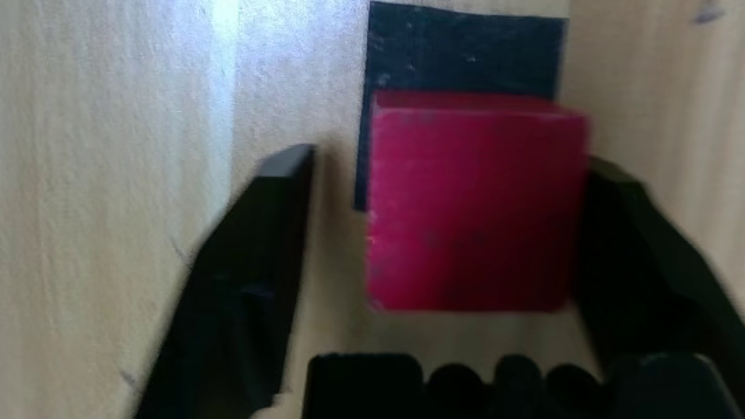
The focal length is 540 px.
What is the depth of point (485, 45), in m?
0.130
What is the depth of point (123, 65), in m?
0.129
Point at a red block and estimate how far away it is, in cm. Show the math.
Location: (478, 175)
Endpoints: (368, 200), (579, 206)
Size in pixels = √((579 - 368)² + (206 - 200)²) = 211 px
True size ≈ 3.9 cm
Depth = focal length · true size / size in pixels = 540 · 3.9 / 211 = 10.0 cm
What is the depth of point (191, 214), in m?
0.136
